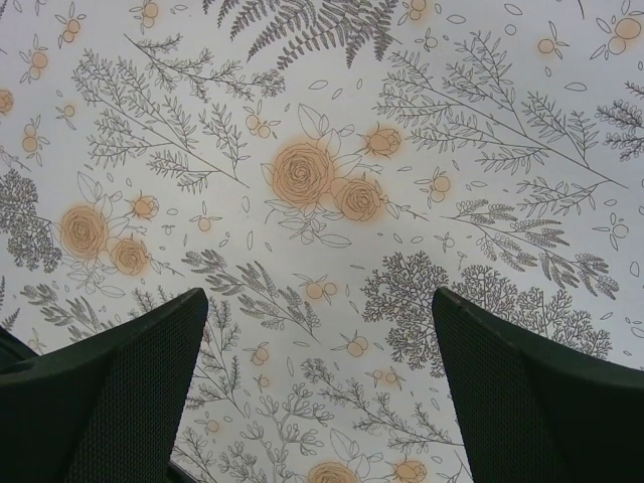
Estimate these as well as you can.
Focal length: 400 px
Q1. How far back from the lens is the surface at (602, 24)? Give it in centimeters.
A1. 22 centimeters

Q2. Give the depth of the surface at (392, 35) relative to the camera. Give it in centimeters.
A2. 24 centimeters

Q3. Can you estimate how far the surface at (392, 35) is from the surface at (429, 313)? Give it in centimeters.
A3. 17 centimeters

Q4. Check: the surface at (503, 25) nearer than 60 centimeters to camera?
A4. Yes

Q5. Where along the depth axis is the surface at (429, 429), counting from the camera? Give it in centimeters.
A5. 26 centimeters

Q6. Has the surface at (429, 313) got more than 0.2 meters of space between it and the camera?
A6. Yes

